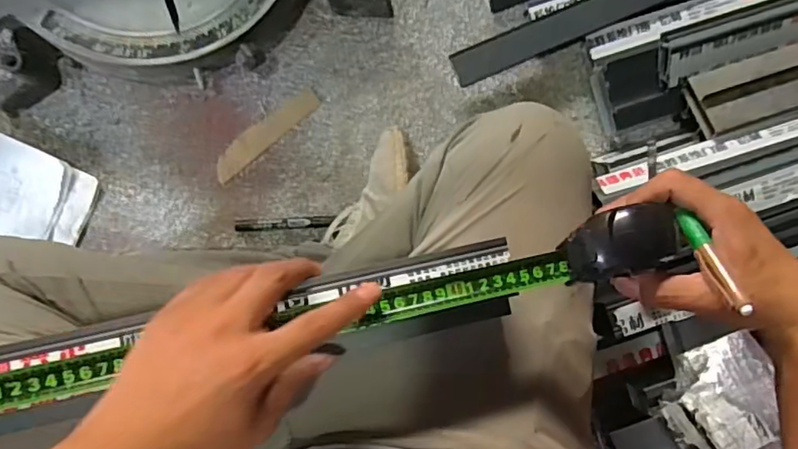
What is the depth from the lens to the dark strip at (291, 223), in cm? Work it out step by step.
Opposite edges: (233, 226), (332, 221)
Physical size parallel to the image plane: about 12.5 cm
Size in pixels = sqrt((332 - 233)^2 + (226 - 221)^2) = 99 px
Focal length: about 570 px
Distance = focal length * physical size / size in pixels = 570 * 12.5 / 99 = 72.0 cm
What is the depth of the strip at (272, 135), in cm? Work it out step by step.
Opposite edges: (216, 174), (314, 92)
Physical size parallel to the image plane: about 15.8 cm
Size in pixels = sqrt((314 - 216)^2 + (174 - 92)^2) = 128 px
Distance = focal length * physical size / size in pixels = 570 * 15.8 / 128 = 70.4 cm
